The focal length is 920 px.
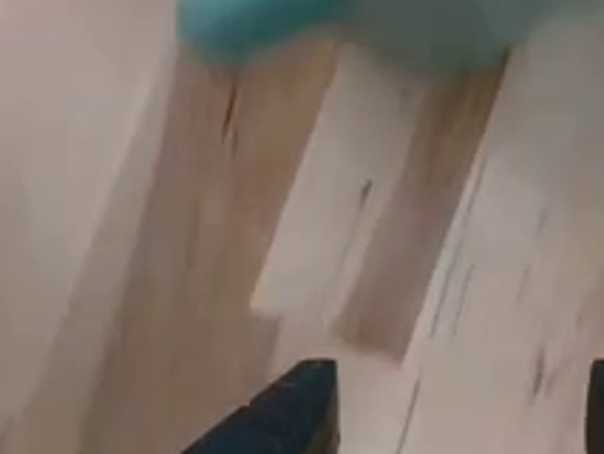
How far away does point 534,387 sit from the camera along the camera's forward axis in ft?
0.809

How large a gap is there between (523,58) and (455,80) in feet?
0.067

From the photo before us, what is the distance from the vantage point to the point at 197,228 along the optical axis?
248 mm

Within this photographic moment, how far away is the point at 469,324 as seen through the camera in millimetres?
248

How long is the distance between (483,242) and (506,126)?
0.033m

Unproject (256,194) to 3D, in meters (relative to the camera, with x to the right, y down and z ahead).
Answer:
(-0.012, -0.009, 0.249)

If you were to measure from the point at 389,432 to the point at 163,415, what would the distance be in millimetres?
60

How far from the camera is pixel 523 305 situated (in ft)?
0.814

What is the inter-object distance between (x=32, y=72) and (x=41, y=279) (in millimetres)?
55

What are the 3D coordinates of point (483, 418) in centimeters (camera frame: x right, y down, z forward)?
(5.0, 5.2, 24.6)

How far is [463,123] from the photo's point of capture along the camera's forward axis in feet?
0.824

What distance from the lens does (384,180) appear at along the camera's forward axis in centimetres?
25.0

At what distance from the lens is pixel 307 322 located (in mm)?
247

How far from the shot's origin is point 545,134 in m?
0.251

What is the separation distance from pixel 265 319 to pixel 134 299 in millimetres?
34

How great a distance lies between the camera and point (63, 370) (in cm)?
24.5

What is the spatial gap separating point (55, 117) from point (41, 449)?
0.086 metres

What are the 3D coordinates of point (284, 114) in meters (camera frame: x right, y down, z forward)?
(-0.004, -0.030, 0.251)
